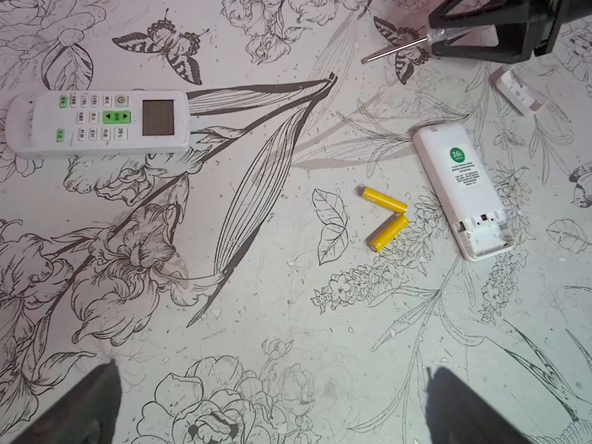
Q: How far off is the white remote control seen at (464, 191) from the hand's fingertips?
Options: 29.6 centimetres | 53.4 centimetres
A: 29.6 centimetres
